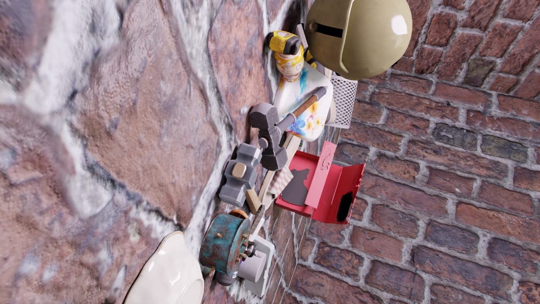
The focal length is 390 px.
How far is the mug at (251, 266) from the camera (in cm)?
102.3
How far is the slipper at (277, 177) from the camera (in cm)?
111.7
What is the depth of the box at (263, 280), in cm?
113.0
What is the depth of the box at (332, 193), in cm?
128.6
